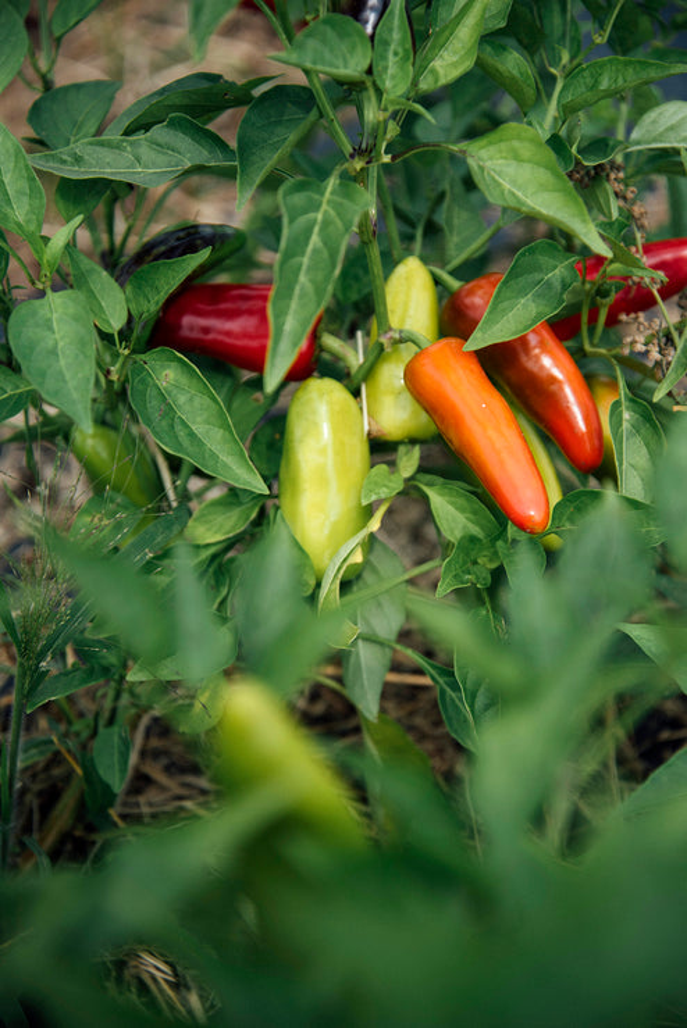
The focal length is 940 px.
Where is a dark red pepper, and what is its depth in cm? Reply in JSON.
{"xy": [534, 375], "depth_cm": 47.4}
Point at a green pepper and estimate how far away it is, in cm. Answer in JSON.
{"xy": [324, 471], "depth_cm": 47.0}
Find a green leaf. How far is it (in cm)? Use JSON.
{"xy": [306, 263], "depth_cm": 36.0}
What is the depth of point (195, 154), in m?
0.432
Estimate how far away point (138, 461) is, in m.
0.549
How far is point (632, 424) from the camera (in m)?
0.462
